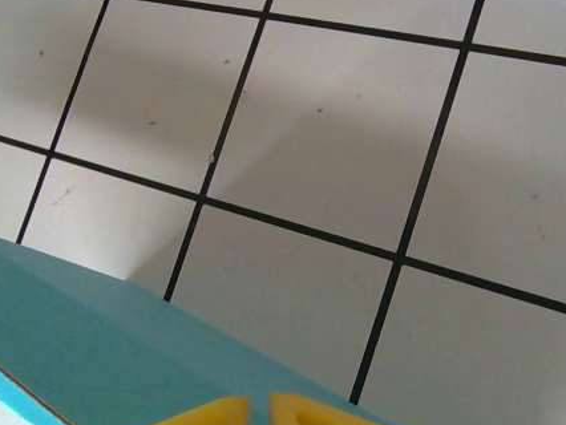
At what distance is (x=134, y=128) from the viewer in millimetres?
280

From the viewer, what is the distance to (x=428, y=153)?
238 millimetres

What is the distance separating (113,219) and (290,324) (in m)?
0.110

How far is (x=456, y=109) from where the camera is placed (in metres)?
0.238

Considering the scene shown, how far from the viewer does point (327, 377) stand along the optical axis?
0.751 feet

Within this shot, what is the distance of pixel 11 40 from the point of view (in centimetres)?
31.6

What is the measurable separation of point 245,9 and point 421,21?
90 millimetres

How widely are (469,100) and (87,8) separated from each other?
8.66 inches

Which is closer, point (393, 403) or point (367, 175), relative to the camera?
point (393, 403)

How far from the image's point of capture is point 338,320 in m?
0.233

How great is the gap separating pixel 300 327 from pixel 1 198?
0.191m

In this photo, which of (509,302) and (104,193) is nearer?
(509,302)

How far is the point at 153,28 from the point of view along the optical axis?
0.949ft

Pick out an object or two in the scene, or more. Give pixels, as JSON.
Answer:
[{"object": "box", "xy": [75, 331]}]

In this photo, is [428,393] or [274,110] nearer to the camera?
[428,393]

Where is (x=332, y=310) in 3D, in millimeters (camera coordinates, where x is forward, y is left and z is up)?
(234, -22, -43)

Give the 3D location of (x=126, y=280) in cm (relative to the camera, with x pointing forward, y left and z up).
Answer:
(26.2, 8.0, -3.5)

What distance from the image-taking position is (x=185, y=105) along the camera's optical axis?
275 millimetres
